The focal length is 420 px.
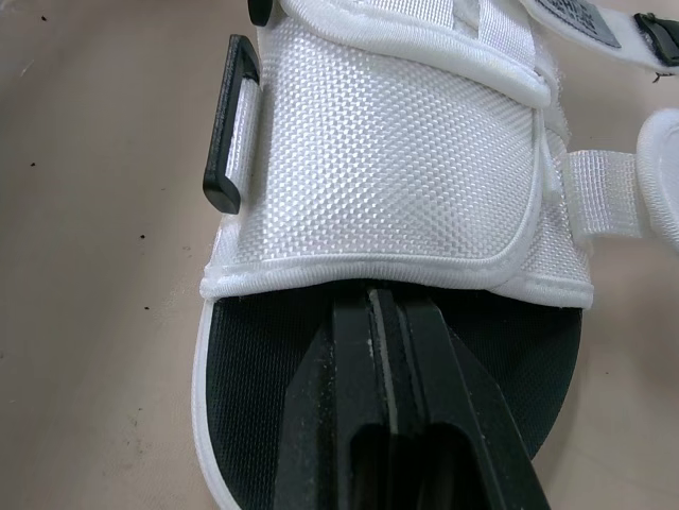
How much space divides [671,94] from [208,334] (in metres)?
0.266

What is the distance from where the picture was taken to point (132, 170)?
0.442 feet

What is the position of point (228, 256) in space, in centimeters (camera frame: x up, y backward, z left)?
(0.0, -9.1, 2.4)

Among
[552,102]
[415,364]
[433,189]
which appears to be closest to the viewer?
[415,364]

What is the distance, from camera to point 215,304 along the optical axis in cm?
9.9

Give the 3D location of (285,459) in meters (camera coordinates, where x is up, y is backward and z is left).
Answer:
(-0.028, -0.058, 0.007)

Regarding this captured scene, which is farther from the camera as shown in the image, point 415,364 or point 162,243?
point 162,243

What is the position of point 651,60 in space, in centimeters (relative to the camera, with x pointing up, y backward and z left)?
(6.3, -13.0, -10.0)

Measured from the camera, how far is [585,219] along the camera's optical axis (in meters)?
0.107

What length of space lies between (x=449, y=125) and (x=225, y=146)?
0.048 metres

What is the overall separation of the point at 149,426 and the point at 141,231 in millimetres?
57

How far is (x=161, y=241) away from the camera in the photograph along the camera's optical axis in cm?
12.5

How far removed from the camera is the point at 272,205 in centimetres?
8.4

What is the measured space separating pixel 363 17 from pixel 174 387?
0.100m

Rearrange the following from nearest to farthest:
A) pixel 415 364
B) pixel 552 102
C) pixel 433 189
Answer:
pixel 415 364
pixel 433 189
pixel 552 102

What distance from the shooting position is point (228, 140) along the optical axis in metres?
0.082

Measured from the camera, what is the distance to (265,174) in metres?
0.087

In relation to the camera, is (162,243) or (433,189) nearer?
(433,189)

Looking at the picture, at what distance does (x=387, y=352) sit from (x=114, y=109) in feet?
0.444

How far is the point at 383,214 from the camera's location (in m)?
0.080

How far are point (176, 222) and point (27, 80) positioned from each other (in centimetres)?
8.0

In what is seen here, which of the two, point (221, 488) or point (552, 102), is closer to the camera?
point (221, 488)

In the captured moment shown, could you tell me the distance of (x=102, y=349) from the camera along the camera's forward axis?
108 mm
